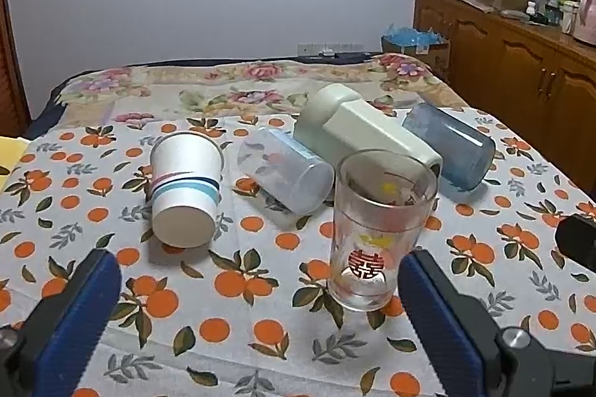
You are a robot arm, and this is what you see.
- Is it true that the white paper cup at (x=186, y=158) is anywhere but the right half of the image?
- yes
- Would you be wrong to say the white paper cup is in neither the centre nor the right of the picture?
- no
